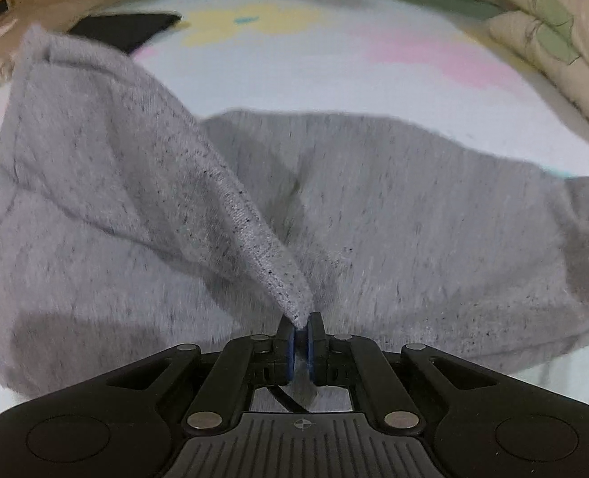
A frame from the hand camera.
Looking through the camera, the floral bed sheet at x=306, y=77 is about 350 mm away.
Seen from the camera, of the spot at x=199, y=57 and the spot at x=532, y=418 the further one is the spot at x=199, y=57.
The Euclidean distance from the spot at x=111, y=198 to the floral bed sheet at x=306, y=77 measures 264 mm.
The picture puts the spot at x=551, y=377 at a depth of 149 mm.
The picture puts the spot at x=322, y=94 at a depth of 326 mm.
